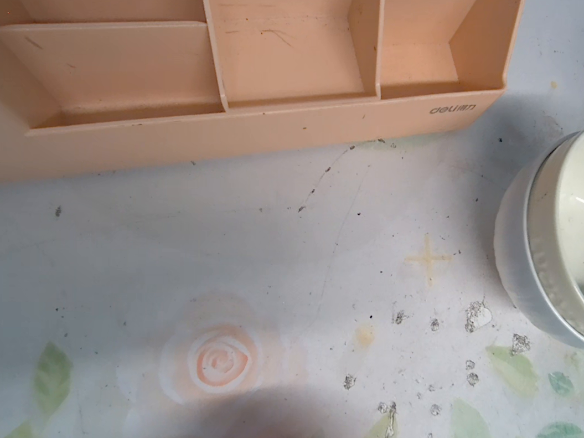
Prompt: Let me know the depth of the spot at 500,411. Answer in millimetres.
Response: Around 207 mm

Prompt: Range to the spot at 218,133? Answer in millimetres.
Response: Around 204 mm

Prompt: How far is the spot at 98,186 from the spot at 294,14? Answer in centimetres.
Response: Around 13.8 cm

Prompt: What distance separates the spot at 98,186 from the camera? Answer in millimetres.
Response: Around 225 mm

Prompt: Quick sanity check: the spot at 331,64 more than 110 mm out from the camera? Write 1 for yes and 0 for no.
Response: 1

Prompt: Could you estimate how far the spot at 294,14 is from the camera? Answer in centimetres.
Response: Around 21.9 cm

